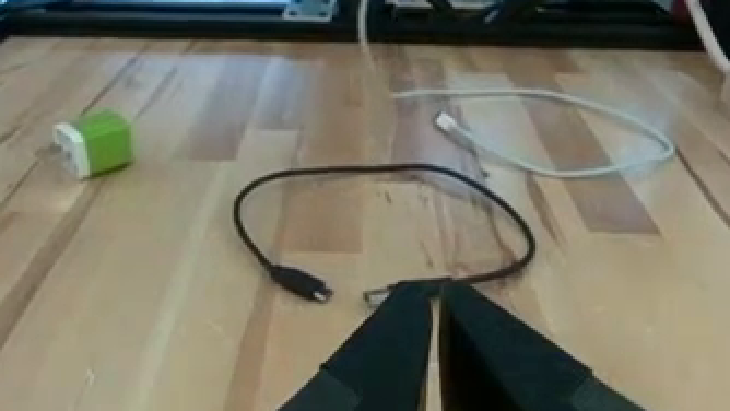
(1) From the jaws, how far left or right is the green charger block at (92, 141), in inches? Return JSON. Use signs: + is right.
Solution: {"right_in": -7.5}
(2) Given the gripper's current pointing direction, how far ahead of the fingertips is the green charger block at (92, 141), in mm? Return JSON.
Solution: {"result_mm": 347}
